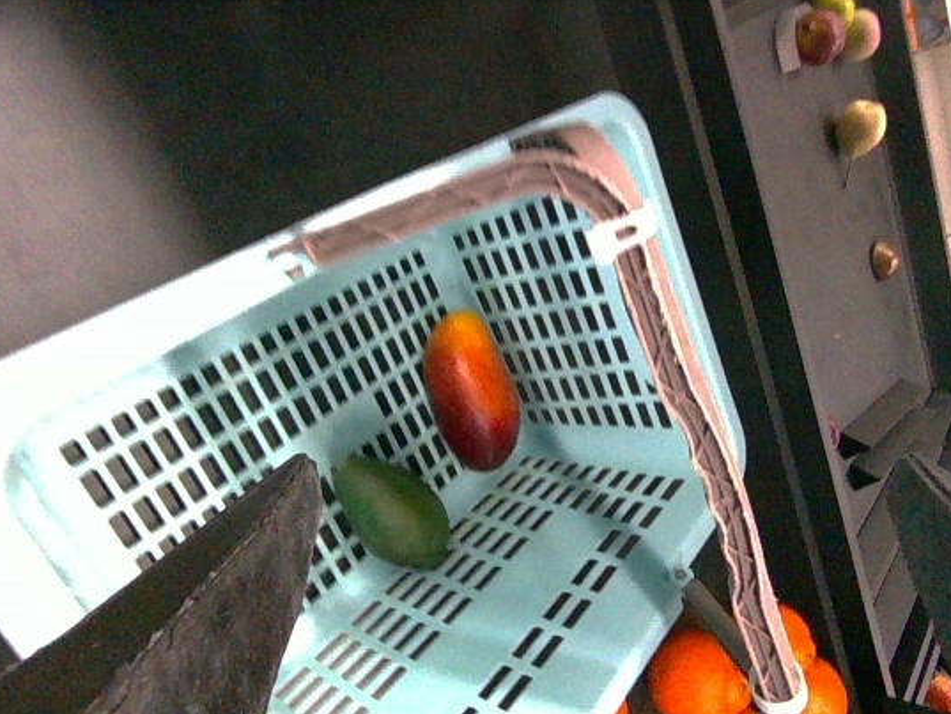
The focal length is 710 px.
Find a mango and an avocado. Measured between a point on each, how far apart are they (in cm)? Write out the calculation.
Mango: pixel (470, 388), depth ≈ 50.2 cm
Avocado: pixel (392, 511), depth ≈ 45.1 cm
Offset across the image ≈ 8.7 cm
Depth offset = 50.2 − 45.1 = 5.1 cm
Distance = √(offset across the image² + depth offset²) = √(8.7² + 5.1²) = 10.1 cm
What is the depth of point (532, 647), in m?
0.40
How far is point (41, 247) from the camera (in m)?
0.37
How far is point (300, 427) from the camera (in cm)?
46.1
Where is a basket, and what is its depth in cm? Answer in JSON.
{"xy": [549, 615], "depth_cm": 42.1}
